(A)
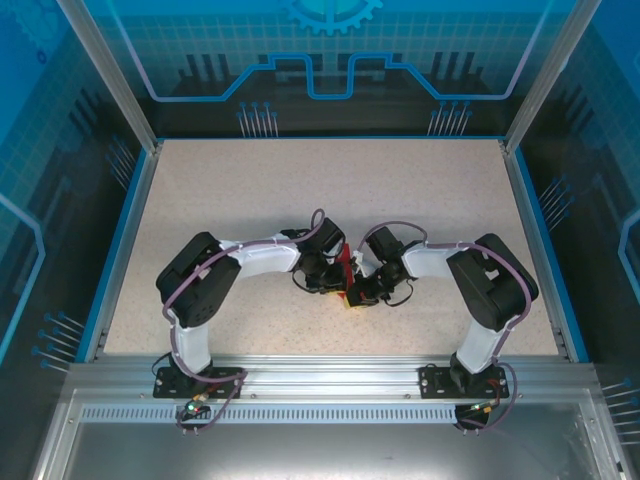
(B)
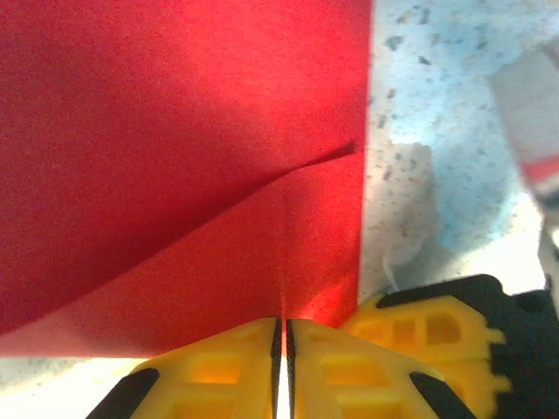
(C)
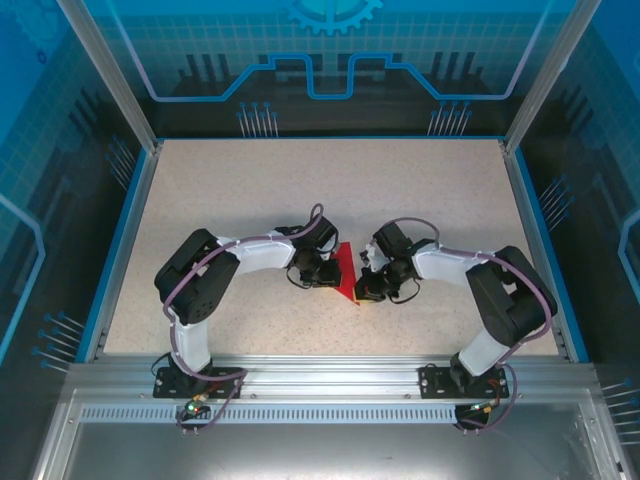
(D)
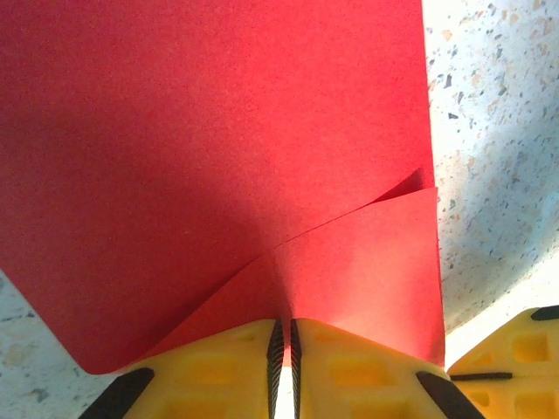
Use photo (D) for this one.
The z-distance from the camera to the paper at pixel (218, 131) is 6.8 cm.
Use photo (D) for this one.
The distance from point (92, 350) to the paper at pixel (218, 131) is 5.3 cm.
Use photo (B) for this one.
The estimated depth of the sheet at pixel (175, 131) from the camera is 6.2 cm.
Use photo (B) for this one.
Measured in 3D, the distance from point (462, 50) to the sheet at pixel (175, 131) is 7.8 cm.
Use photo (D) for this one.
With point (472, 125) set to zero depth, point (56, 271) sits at -3.6 cm.
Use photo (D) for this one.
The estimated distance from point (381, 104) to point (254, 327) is 6.2 cm.
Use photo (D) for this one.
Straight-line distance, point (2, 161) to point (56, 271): 2.2 cm.
